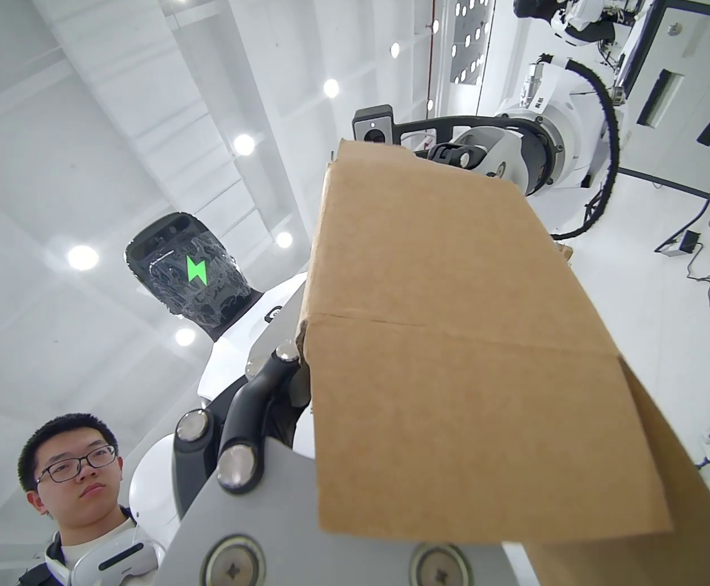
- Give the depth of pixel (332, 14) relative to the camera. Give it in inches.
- about 142.8 inches
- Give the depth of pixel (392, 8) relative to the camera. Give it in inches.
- about 171.2 inches
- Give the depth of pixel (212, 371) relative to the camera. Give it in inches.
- about 15.5 inches
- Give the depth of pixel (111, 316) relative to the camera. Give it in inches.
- about 122.9 inches
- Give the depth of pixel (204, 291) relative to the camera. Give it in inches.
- about 17.6 inches
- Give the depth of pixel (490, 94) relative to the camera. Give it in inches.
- about 219.8 inches
